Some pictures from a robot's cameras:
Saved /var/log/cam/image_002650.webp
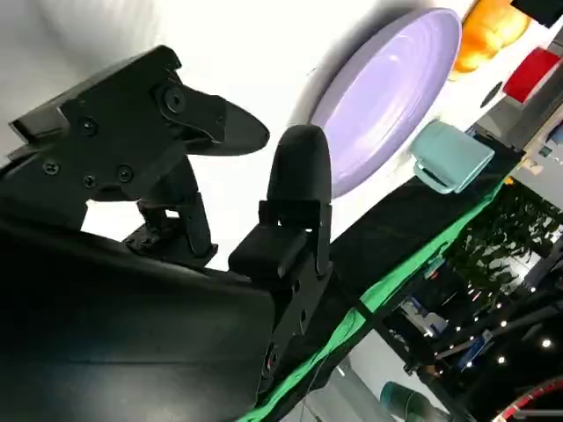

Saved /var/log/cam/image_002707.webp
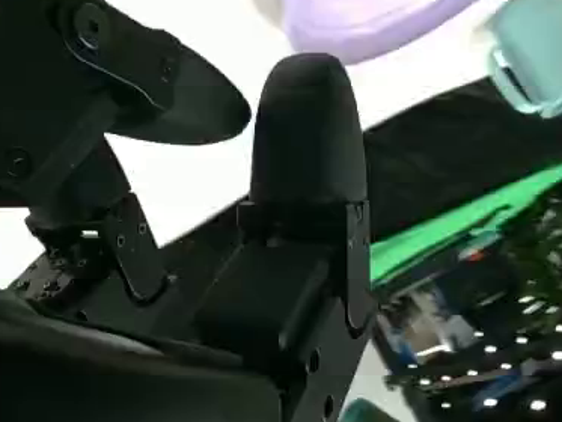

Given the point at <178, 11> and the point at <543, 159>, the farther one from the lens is the point at <543, 159>.
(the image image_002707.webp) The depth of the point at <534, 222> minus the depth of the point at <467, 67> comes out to 355cm.
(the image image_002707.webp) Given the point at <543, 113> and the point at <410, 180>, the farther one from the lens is the point at <410, 180>.
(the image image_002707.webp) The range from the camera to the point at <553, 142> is 103cm.
